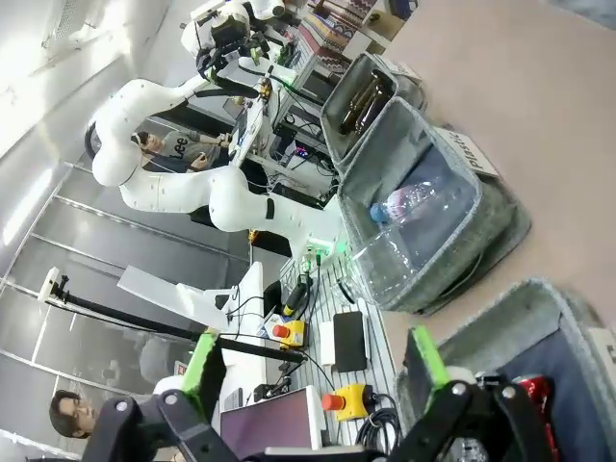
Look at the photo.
How far away from the viewer does point [564, 265] sit, in metres?
0.319 metres
Is distance camera to point [425, 275] smaller than 0.9 metres? True or false?
true
Tell me which of point [577, 92] and point [178, 71] is more distant from the lens.
point [178, 71]
In terms of depth, which comes first from the camera: point [554, 54] or point [391, 169]?
point [554, 54]
Tell me the distance from the viewpoint to point [132, 307]. Use metres.
2.972 metres
